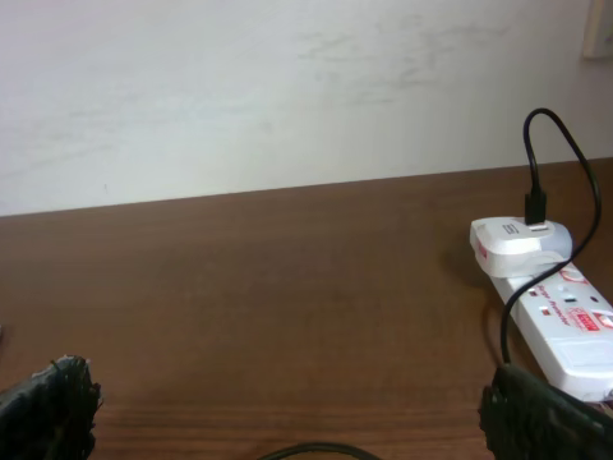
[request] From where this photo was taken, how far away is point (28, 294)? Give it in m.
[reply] 0.454 meters
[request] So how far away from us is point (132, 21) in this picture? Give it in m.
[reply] 0.522 meters
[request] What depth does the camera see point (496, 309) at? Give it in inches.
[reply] 14.0 inches
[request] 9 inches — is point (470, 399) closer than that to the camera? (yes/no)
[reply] no
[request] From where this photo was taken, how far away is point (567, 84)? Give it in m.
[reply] 0.554 meters
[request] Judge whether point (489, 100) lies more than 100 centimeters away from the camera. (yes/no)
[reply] no
